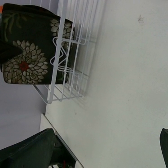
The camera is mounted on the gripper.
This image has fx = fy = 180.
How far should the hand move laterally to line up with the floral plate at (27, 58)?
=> It comes to 22.5 cm left.
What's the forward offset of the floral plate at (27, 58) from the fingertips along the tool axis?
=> The floral plate at (27, 58) is 34.3 cm ahead.
